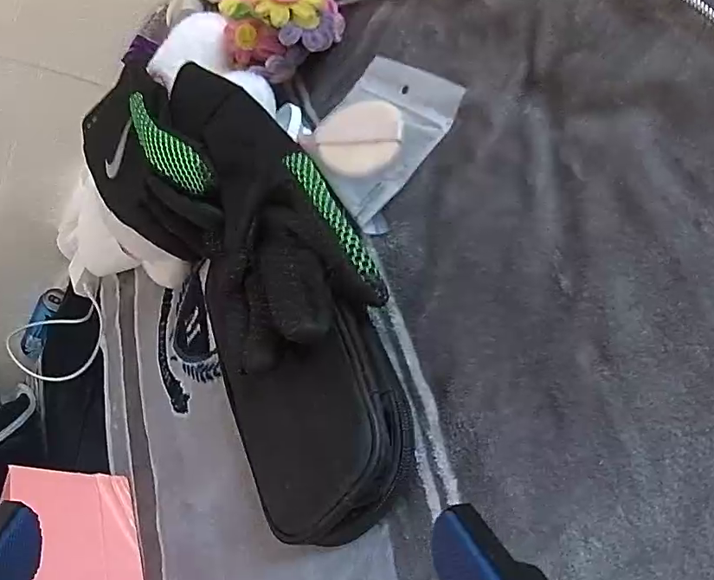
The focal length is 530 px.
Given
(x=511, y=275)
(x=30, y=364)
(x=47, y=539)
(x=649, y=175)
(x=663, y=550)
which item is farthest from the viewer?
(x=30, y=364)

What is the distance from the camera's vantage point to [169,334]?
466 mm

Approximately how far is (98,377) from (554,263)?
23.55 inches

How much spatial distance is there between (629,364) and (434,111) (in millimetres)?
161

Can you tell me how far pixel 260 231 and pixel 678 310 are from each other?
220 millimetres

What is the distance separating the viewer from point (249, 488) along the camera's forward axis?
32.4 cm

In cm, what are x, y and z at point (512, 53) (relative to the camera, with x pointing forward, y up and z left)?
(23.2, 11.3, -8.0)

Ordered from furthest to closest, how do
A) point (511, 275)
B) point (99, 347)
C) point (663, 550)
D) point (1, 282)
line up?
point (1, 282)
point (99, 347)
point (511, 275)
point (663, 550)

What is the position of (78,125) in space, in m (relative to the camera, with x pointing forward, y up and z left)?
(0.656, 0.245, 0.378)

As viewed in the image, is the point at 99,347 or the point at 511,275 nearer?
the point at 511,275

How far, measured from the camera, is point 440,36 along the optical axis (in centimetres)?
27.2

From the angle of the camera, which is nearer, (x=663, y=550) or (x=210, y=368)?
(x=663, y=550)

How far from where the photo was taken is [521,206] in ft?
0.717

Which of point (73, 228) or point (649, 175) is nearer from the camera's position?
point (649, 175)

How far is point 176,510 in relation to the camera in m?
0.393

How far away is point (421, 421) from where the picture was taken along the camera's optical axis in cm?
23.5

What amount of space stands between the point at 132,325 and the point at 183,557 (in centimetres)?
26.7

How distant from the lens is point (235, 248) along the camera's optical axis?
0.992 feet

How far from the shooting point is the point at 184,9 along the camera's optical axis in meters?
0.519

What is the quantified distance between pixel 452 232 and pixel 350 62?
15.6 centimetres

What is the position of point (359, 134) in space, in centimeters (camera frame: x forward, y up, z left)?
(29.2, 8.7, -0.4)

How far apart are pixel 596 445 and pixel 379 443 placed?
9.2 cm

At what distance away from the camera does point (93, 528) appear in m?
0.418
